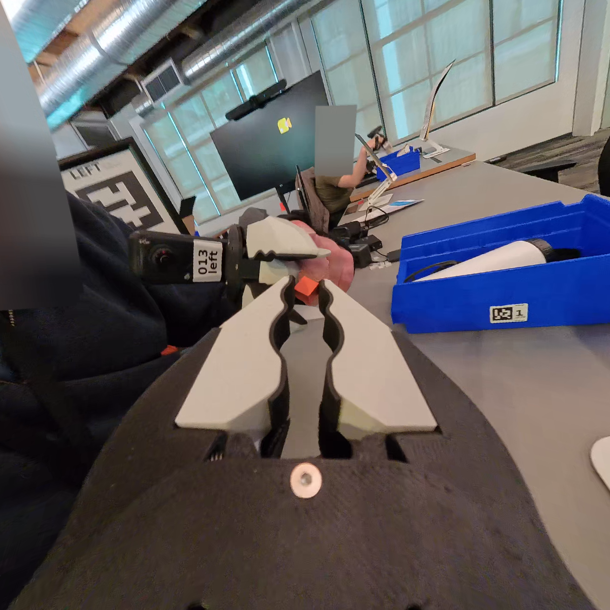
If you stretched a string from the grey table located at x=495, y=396 straight to the blue bin located at x=495, y=290, how long would it be? Roughly is fine. Reply in plain English.
=> approx 13 centimeters
Give me the range from the camera to the grey table located at x=495, y=396. Roughly is fine. Reply in plain English.
=> Its depth is about 29 centimeters.
depth of the blue bin located at x=495, y=290
Roughly is fine. Reply in plain English.
=> That's 33 centimeters.
Is pixel x=207, y=314 located more distant from the camera compared to pixel x=593, y=577?
=> yep
Under 33 centimeters from the camera, pixel x=465, y=217?
=> nope
How far from the camera would you say the small orange block located at x=305, y=290 is? Roughly is fine. Reply in plain English.
=> It's 14 centimeters away.
